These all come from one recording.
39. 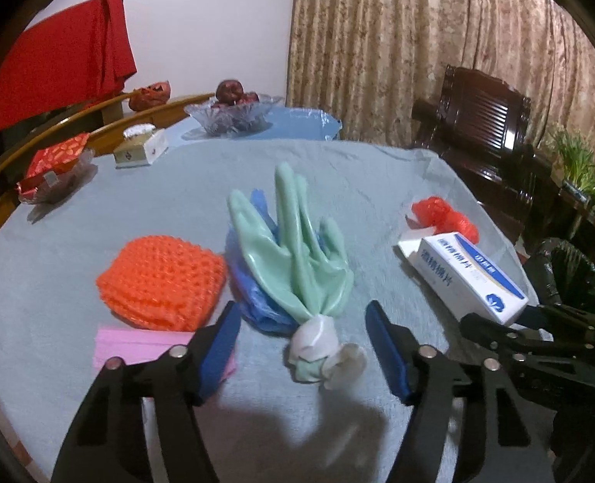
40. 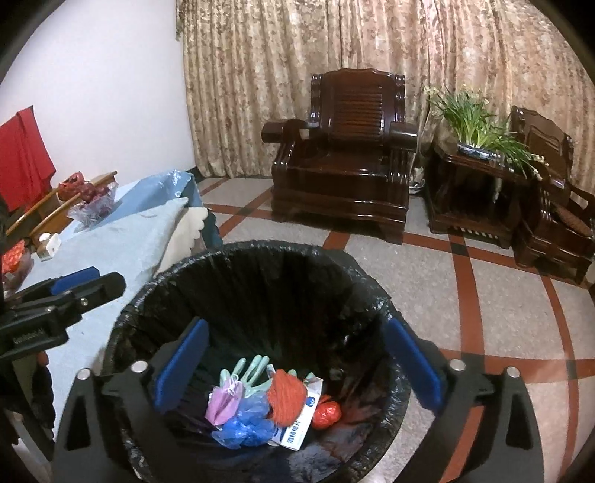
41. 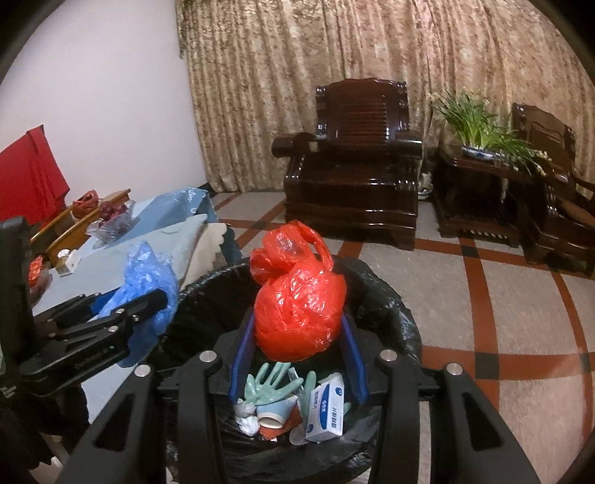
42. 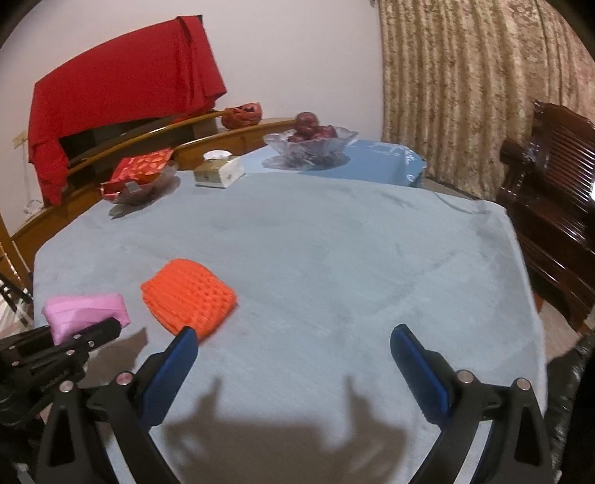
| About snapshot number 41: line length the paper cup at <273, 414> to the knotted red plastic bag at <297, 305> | 35.2 cm. |
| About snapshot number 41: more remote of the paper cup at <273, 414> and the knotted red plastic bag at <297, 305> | The paper cup. |
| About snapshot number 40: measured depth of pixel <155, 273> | 34.3 cm. |
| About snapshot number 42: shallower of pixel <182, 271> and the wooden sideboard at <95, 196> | Pixel <182, 271>. |
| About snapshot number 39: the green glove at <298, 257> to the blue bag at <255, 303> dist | 3.8 cm. |
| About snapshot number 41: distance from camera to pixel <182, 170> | 217.4 cm. |
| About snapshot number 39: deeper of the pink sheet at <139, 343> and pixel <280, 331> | Pixel <280, 331>. |
